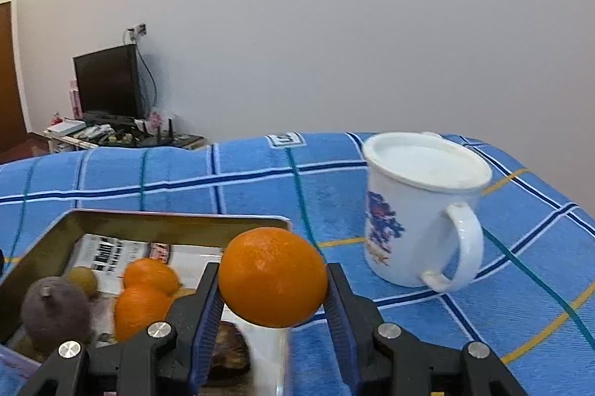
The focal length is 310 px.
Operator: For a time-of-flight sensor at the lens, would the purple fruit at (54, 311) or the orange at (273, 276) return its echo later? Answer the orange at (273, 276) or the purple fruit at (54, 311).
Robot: The purple fruit.
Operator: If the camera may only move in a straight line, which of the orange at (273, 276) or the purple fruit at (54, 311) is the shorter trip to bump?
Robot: The orange.
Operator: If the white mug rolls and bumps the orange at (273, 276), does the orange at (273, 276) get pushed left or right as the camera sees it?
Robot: Left.
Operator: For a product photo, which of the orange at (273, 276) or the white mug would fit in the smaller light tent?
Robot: The orange.
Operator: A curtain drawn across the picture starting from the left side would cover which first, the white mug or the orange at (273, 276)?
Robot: The orange.
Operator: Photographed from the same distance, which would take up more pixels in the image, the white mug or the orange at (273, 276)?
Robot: The white mug.
